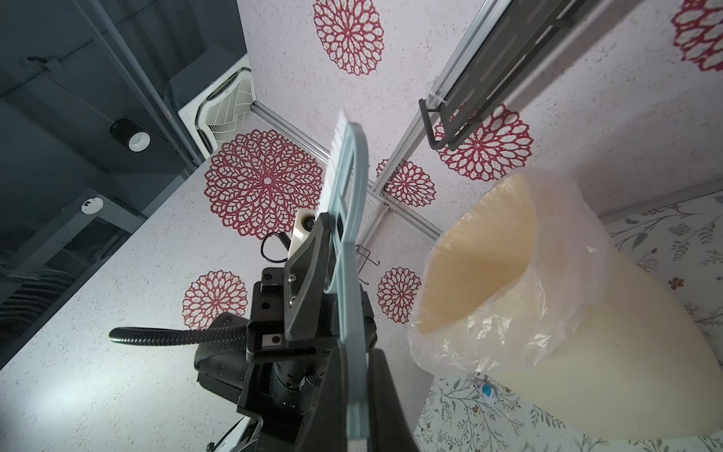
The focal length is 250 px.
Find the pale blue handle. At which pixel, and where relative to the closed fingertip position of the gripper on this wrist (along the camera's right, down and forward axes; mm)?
(350, 234), offset (-3, -44, 22)

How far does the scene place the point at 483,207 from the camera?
403 mm

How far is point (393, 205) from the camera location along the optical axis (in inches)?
35.97

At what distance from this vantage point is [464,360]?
0.840 feet

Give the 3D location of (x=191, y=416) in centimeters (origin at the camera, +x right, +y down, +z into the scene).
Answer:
(-42.1, 46.1, 63.4)

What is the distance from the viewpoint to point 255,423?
0.830ft

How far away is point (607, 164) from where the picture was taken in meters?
0.46

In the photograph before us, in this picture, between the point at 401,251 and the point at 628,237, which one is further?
the point at 401,251

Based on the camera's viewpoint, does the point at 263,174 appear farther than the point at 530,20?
Yes

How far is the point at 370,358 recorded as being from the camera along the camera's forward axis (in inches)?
3.31

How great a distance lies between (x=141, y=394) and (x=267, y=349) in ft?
2.39

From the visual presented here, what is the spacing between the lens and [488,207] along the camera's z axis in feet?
1.30

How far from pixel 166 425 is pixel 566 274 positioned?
2.875 feet

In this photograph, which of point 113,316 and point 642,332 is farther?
point 113,316

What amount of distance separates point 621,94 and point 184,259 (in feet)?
3.32

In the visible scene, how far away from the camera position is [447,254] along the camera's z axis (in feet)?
1.49

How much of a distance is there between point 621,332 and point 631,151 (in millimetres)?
363

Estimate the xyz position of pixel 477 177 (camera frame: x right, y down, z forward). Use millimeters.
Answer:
(303, -104, 647)
